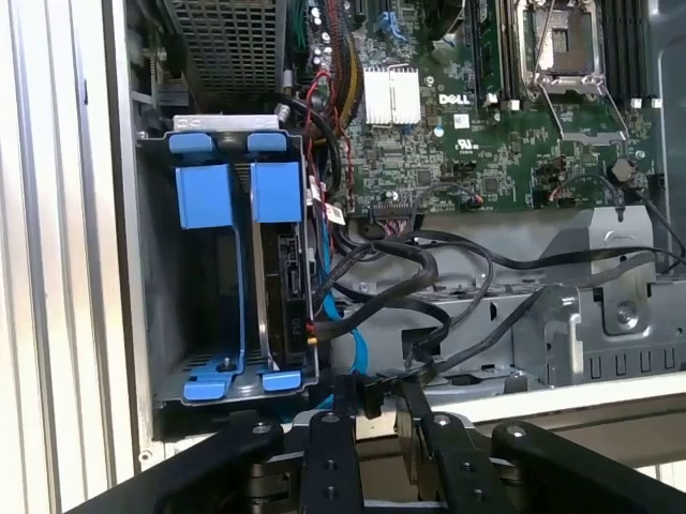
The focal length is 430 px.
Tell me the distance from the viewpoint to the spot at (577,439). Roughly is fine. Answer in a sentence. The camera is separated from the spot at (577,439) by 196 mm.
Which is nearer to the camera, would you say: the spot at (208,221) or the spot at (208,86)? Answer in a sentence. In the comparison between the spot at (208,221) and the spot at (208,86), the closer to the camera is the spot at (208,221).
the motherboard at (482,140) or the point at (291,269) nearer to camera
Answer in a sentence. Out of the motherboard at (482,140) and the point at (291,269), closest to the camera is the point at (291,269).
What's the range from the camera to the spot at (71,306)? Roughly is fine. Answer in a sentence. In this image, the depth of the spot at (71,306) is roughly 304 mm.
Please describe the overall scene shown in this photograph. The photograph looks down into an open computer case that holds a circuit board, a drive bay with blue plastic parts, and a number of loose cables. Black gripper fingers extend into view from the bottom edge, close to a bundle of black cables. Pale, ridged surfaces are visible along the left side.
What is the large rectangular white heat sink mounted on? The green circuit board.
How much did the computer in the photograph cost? The photograph does not show its price.
